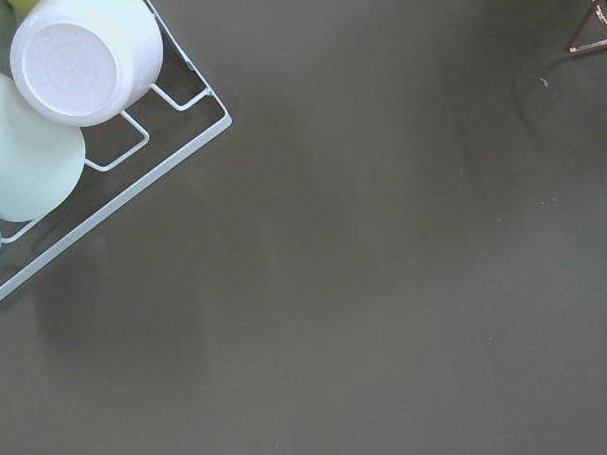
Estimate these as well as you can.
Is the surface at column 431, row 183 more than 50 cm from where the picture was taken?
No

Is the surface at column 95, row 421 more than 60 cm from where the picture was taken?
No

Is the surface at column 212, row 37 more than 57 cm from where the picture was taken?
No

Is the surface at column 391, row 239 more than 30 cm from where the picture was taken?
Yes

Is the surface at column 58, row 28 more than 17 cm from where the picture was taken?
Yes

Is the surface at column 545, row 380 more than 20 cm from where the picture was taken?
Yes

